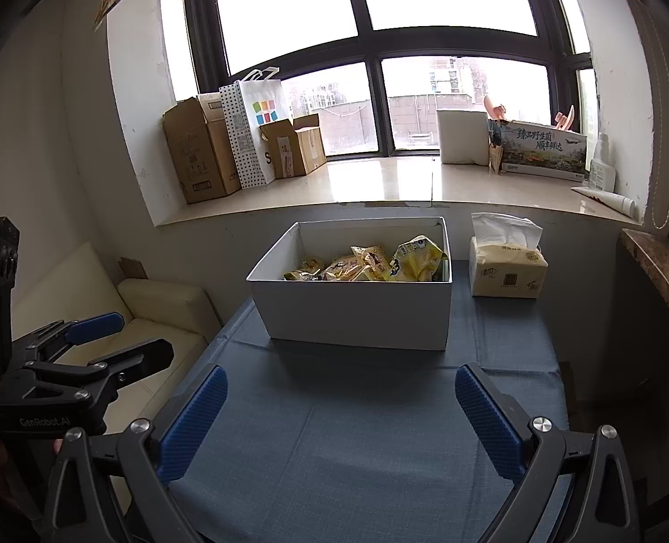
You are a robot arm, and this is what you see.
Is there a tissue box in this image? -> Yes.
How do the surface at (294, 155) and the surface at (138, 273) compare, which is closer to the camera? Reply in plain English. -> The surface at (294, 155) is closer.
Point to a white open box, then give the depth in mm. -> (356, 311), 366 mm
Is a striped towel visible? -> No.
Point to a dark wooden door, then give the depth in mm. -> I can't spot any dark wooden door.
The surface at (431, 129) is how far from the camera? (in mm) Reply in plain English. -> Estimated at 928 mm.
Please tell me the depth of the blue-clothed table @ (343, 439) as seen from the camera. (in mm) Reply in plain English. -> It's 282 mm away.
